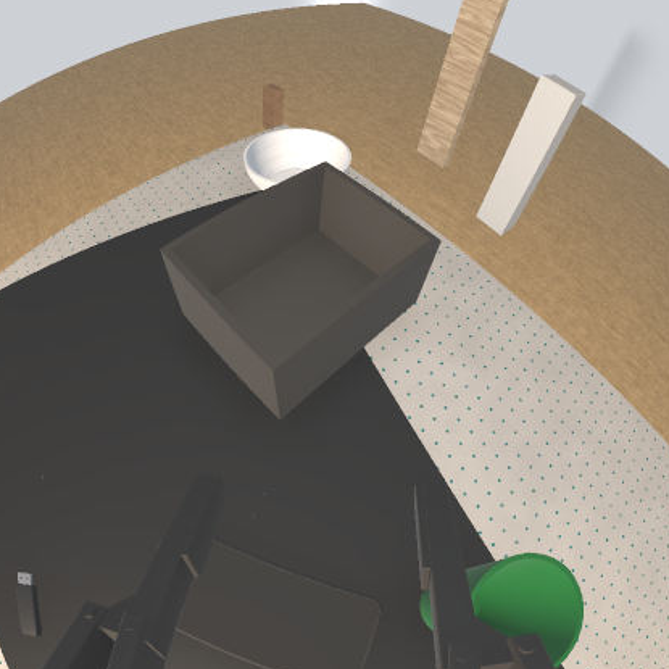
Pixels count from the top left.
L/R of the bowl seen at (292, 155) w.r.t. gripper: left
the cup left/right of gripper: right
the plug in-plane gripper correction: left: 25 cm, down: 14 cm
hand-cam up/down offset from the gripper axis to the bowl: up: 12 cm
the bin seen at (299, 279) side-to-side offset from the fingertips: left: 6 cm
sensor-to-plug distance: 17 cm
